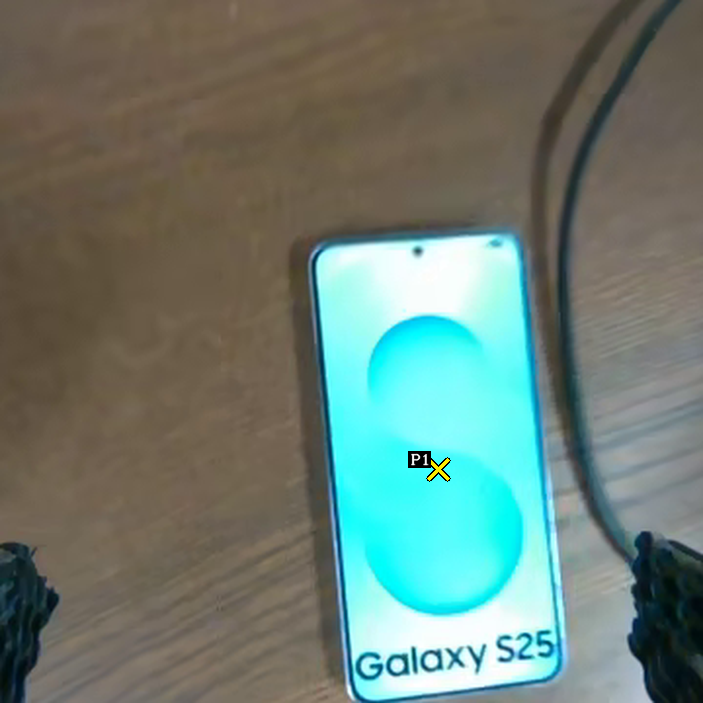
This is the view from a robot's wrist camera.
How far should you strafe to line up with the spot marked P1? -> Right 3.1 cm
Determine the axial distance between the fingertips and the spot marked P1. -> 9.7 cm
